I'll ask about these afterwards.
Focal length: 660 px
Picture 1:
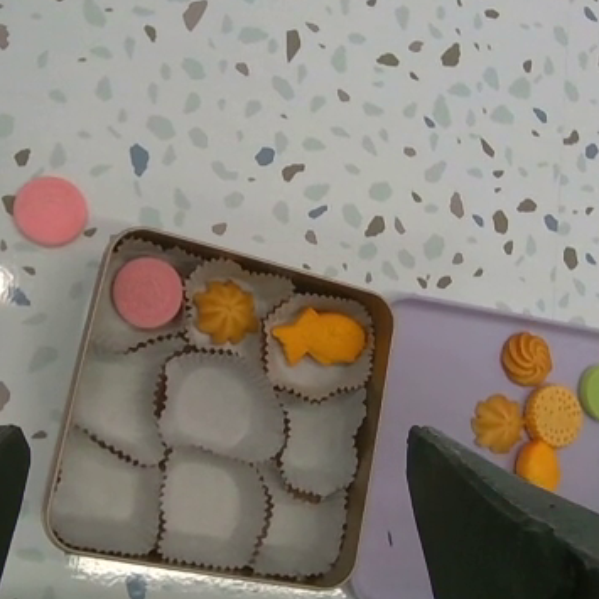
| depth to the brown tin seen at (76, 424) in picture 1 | 40 centimetres |
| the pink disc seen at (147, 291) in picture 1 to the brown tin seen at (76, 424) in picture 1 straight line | 9 centimetres |
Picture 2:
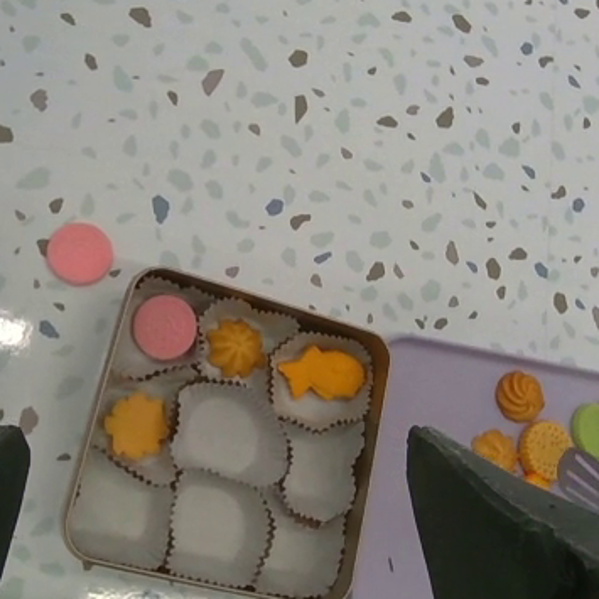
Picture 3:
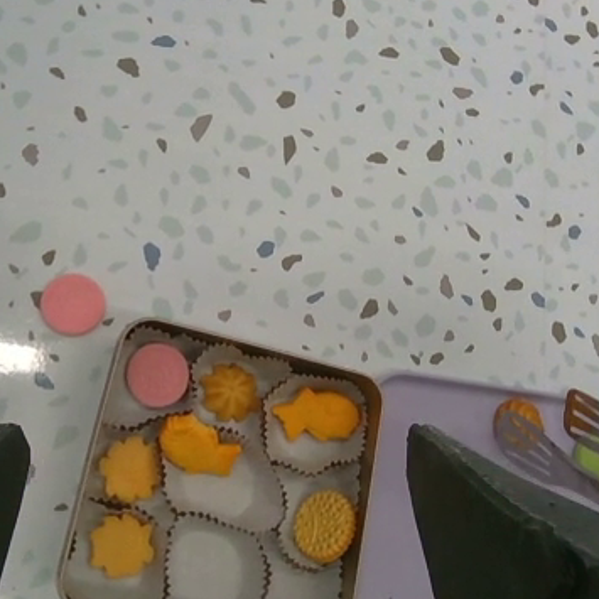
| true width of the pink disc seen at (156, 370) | 4 centimetres |
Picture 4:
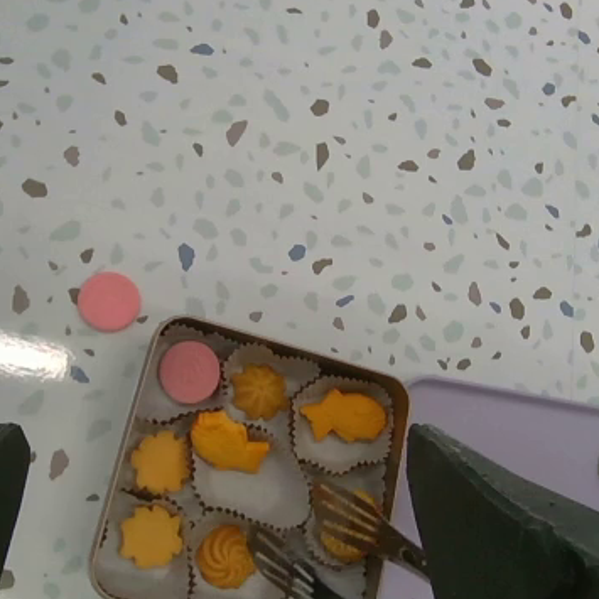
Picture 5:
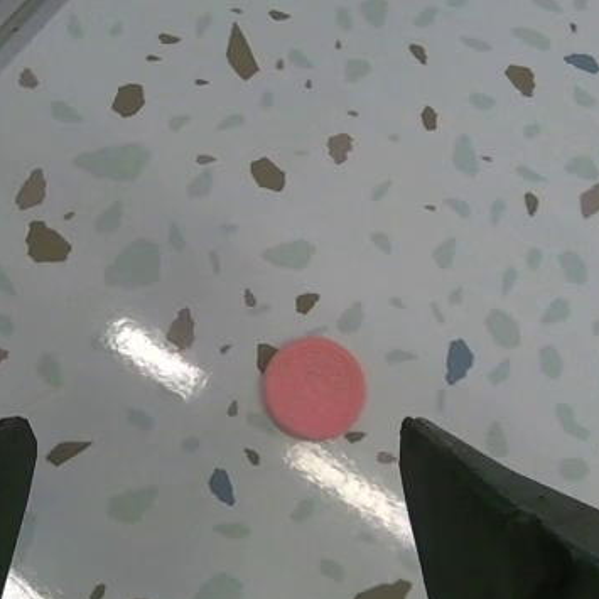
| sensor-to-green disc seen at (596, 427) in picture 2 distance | 54 centimetres |
